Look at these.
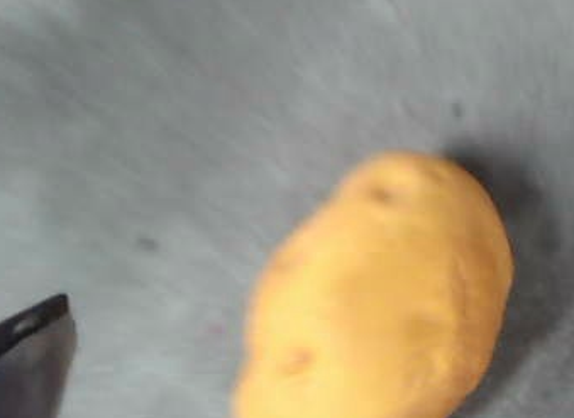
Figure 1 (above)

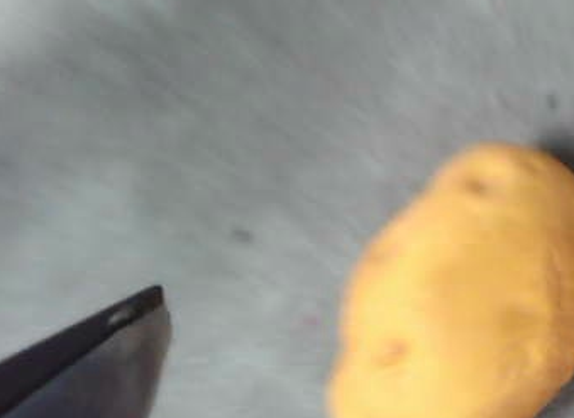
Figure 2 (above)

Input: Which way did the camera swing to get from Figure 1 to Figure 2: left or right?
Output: left
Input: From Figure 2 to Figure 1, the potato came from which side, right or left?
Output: right
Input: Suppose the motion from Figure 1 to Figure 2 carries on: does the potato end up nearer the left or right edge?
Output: right
